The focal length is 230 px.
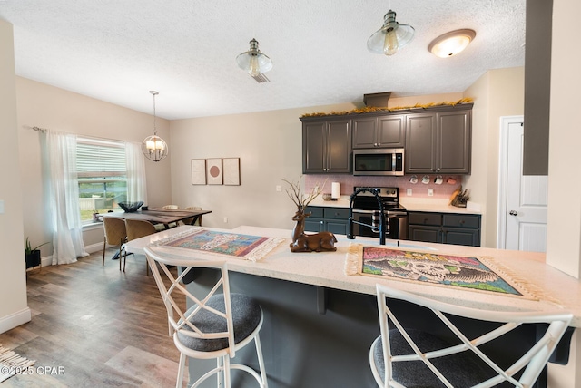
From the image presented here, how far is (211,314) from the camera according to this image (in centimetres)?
110

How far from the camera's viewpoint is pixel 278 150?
4473 mm

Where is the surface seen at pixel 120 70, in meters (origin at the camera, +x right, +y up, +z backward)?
(-2.13, 1.55, -2.85)

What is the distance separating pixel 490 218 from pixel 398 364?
2.87 metres

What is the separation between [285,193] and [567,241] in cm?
381

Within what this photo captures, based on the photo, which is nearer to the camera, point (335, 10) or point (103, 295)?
point (335, 10)

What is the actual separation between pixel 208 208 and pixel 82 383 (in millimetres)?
3822

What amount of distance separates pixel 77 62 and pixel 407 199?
15.8ft

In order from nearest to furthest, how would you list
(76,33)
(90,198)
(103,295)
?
(76,33)
(103,295)
(90,198)

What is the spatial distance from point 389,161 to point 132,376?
3.64 meters

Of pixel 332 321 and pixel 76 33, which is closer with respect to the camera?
pixel 332 321

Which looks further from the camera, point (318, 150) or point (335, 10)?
point (318, 150)

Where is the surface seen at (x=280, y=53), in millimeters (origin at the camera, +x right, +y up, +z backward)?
(-103, 1513, -2453)

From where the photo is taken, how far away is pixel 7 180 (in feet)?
6.55

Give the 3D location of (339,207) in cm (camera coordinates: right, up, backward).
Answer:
(75, -20, -352)

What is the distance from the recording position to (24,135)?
3135 mm

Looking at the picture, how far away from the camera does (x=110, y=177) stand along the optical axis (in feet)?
14.1

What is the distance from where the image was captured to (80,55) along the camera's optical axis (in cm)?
253

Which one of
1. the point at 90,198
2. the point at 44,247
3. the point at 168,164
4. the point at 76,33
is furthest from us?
the point at 168,164

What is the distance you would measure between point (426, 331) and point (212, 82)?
3498 mm

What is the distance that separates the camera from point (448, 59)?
8.26 feet

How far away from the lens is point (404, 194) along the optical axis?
3740mm

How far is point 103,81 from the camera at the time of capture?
3170 millimetres
